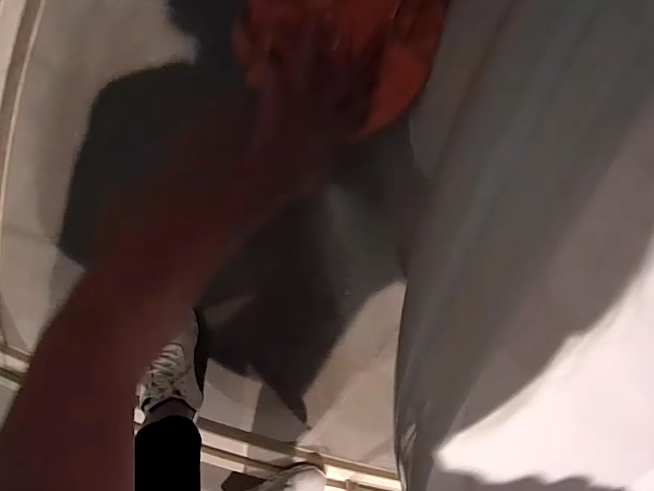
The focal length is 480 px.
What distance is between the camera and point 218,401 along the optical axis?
73.3cm

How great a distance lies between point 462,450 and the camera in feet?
0.589

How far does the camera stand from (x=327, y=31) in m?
0.468

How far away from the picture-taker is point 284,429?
0.808 meters
